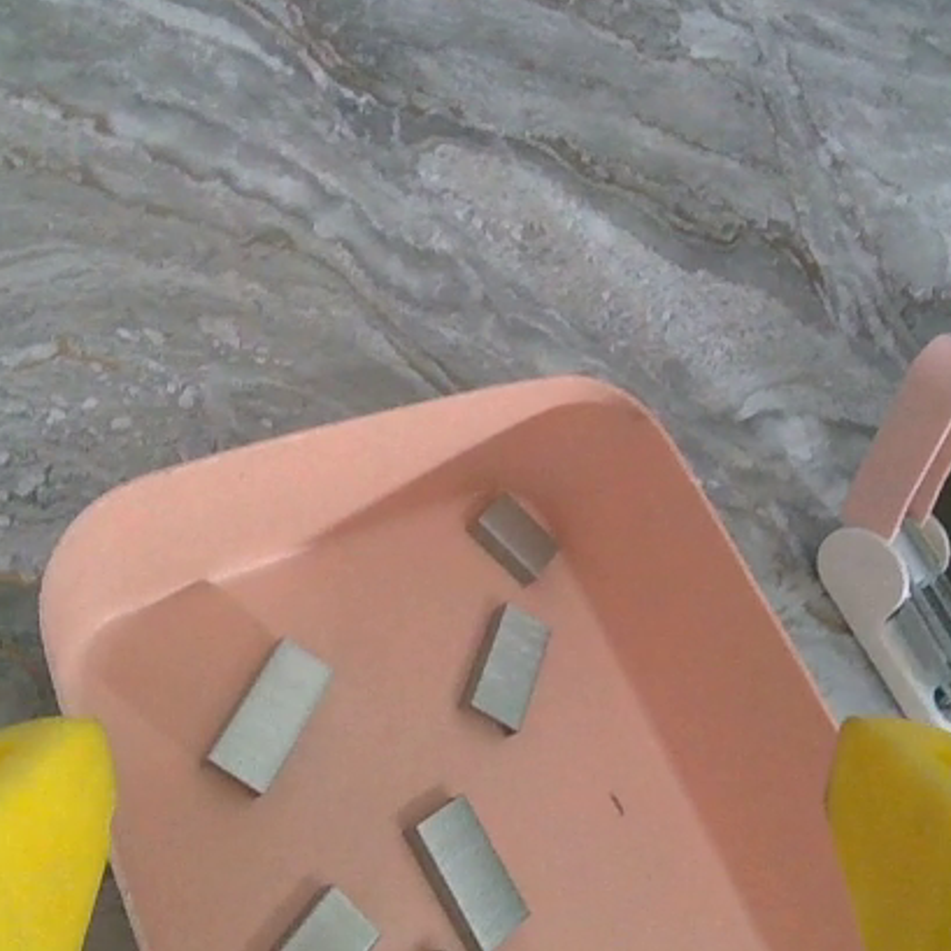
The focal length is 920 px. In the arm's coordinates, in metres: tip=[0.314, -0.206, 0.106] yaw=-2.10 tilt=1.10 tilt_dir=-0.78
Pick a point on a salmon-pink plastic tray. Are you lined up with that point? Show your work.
Salmon-pink plastic tray: pixel (680, 659)
Spot straight below the gripper: (253, 883)
Error right in the picture ≈ 0.086 m
Error up in the picture ≈ 0.049 m
Picture right, in the arm's axes = (cos(yaw), sin(yaw)) = (cos(-2.10), sin(-2.10)) = (-0.505, -0.863)
Picture up, in the arm's axes = (-sin(yaw), cos(yaw)) = (0.863, -0.505)
Move = error right × picture right + error up × picture up = 0.086 × (-0.505, -0.863) + 0.049 × (0.863, -0.505) = (-0.001, -0.099) m
Target = tip + move = (0.314, -0.206) + (-0.001, -0.099) = (0.313, -0.305) m
Length of the move = √((-0.001)² + (-0.099)²) = 0.099 m
Lined up (within 0.02 m)? 0.099 ≥ 0.02, so no
